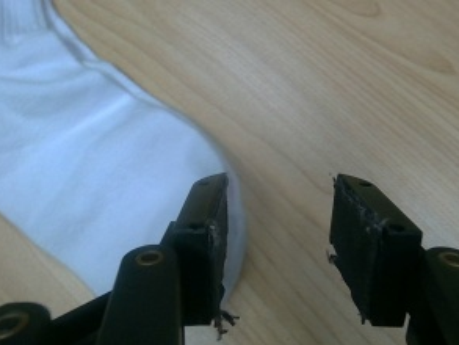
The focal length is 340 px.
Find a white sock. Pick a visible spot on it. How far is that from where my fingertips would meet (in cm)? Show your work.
Where the fingertips would meet: pixel (273, 207), depth ≈ 11.2 cm
White sock: pixel (46, 132), depth ≈ 16.7 cm
Ahead = object depth − fingertip depth = 16.7 − 11.2 = 5.5 cm
Right of the fingertips ≈ -10.8 cm
Down from the fingertips ≈ -3.4 cm
Total distance = √(ahead² + right² + down²) = √(5.5² + (-10.8)² + (-3.4)²) = 12.6 cm
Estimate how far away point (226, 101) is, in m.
0.174
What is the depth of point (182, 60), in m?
0.179
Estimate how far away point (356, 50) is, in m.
0.180
